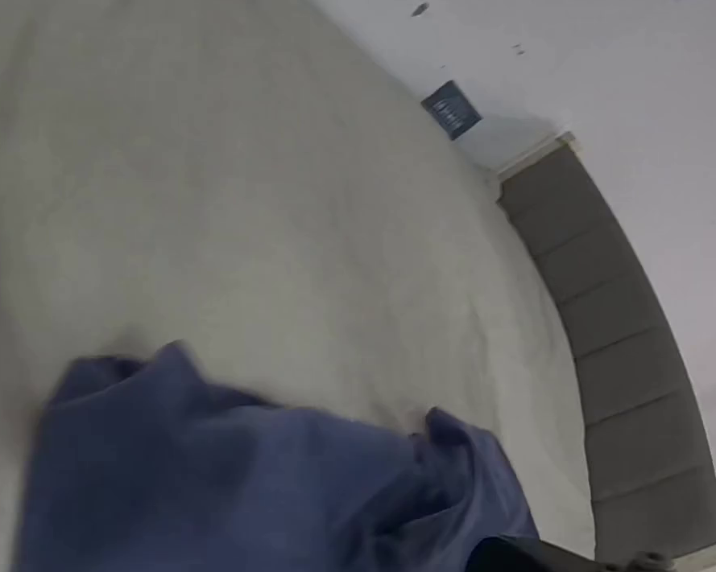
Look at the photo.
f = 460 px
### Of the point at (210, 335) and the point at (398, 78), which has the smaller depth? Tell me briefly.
The point at (210, 335), by the look of it.

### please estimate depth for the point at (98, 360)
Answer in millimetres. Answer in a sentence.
I'd estimate 163 millimeters.

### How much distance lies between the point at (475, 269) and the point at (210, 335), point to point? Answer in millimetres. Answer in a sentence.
I get 578 millimeters.

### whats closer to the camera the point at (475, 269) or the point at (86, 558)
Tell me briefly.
the point at (86, 558)

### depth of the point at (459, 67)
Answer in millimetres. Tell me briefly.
Depth: 1200 millimeters.

